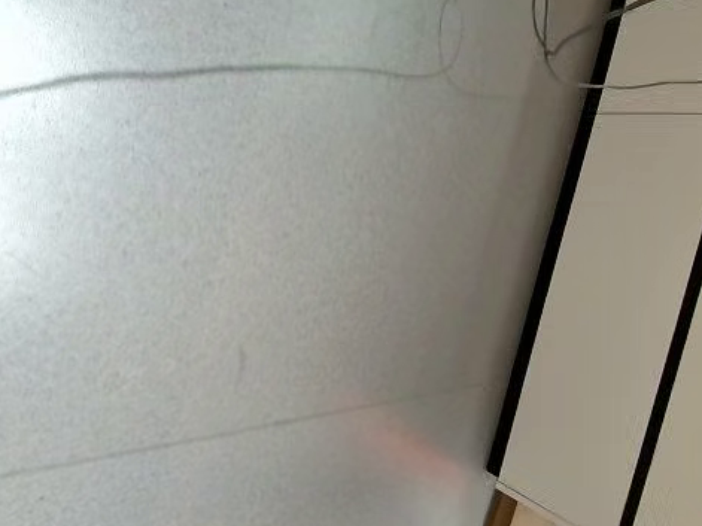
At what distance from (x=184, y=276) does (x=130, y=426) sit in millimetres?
121

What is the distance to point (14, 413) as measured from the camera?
11.02 inches

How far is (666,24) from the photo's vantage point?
64.3 centimetres

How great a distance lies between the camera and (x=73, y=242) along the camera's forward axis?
28.7 centimetres

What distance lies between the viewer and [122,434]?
12.98 inches

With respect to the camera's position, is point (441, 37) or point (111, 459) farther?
point (441, 37)

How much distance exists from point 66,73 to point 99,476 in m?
0.28

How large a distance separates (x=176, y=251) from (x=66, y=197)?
0.256 ft

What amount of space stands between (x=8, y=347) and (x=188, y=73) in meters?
0.21

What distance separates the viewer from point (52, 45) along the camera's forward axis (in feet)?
0.85

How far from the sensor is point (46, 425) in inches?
11.59

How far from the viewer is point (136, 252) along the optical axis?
1.028 feet

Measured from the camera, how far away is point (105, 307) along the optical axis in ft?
1.00

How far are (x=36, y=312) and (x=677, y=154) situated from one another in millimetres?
755

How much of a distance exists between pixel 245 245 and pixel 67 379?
15.6cm

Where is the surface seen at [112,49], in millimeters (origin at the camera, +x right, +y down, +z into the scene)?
(-149, -132, 280)

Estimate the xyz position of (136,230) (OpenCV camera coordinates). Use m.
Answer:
(-0.150, -0.022, 0.310)

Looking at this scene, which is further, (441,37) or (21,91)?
(441,37)

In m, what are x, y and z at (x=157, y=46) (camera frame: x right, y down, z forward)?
(-0.128, -0.142, 0.297)

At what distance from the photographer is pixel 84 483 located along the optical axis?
31.7 centimetres
